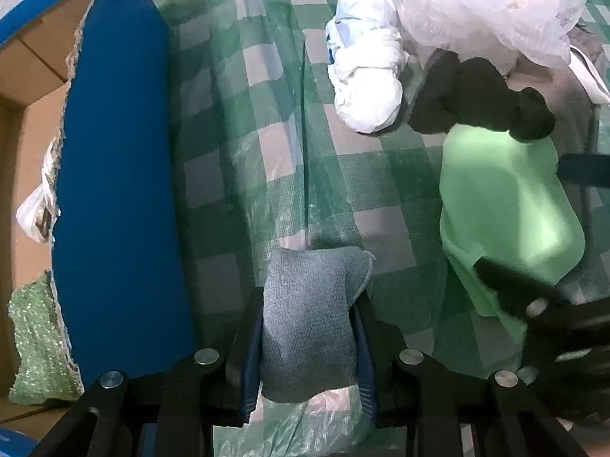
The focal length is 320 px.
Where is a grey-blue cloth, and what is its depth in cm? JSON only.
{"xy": [309, 352], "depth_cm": 8.6}
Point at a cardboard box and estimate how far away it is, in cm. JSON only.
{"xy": [91, 32], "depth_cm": 10.7}
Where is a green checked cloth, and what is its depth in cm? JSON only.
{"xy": [268, 168], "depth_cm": 18.5}
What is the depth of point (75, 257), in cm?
8.4
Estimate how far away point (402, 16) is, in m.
0.15
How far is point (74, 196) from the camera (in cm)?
9.0
